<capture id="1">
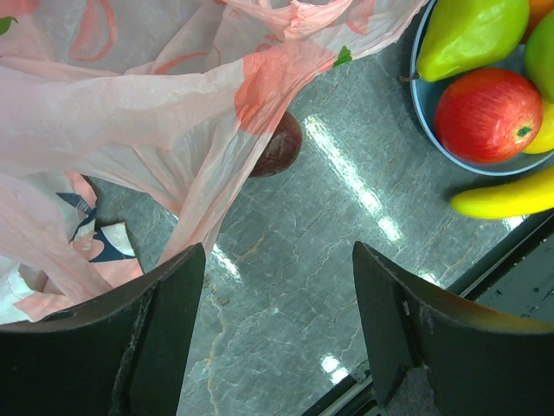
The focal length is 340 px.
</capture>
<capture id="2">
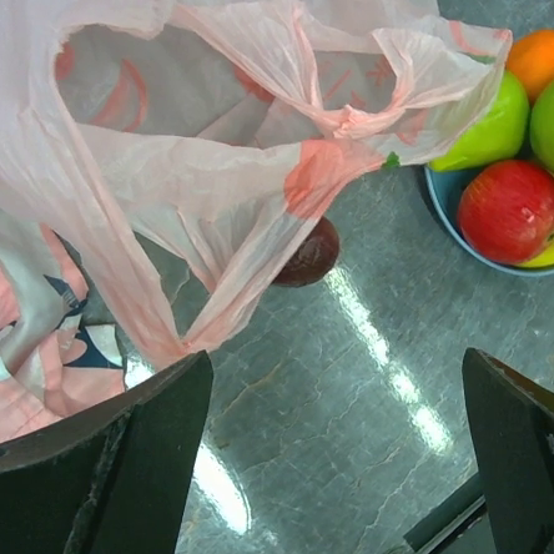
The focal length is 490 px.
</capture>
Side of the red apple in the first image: right.
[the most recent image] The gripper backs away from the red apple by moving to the left.
